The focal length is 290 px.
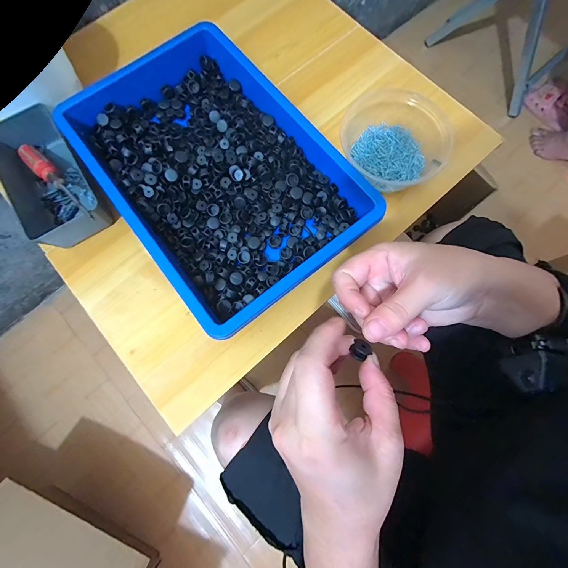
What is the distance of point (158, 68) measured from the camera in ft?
1.32

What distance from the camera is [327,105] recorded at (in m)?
0.45

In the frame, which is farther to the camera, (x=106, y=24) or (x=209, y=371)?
(x=106, y=24)

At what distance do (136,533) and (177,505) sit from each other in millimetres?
104

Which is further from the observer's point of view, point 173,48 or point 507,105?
point 507,105

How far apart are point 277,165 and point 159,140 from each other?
6.75 inches

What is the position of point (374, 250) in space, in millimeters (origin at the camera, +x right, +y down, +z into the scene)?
(69, -26, 221)

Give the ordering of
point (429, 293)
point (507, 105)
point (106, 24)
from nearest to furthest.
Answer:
1. point (429, 293)
2. point (106, 24)
3. point (507, 105)

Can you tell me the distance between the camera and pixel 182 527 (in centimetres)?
74.5

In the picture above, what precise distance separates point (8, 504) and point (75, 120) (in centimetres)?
68.4

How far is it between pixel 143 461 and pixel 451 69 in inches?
63.73

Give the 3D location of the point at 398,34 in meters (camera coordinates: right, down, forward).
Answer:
(0.445, -0.965, 1.124)

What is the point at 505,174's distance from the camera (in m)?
1.09

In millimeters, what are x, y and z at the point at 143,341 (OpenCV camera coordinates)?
(-175, 72, 360)

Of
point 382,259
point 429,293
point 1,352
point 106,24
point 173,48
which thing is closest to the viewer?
point 429,293

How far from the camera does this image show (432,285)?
7.48 inches

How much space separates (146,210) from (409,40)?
131.4 cm

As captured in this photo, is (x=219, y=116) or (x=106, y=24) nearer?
(x=219, y=116)

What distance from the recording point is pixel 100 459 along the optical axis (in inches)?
29.76

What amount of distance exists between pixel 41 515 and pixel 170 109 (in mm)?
760

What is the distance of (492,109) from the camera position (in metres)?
1.07

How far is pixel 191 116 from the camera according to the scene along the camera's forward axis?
42.0 centimetres

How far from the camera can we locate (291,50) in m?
0.47
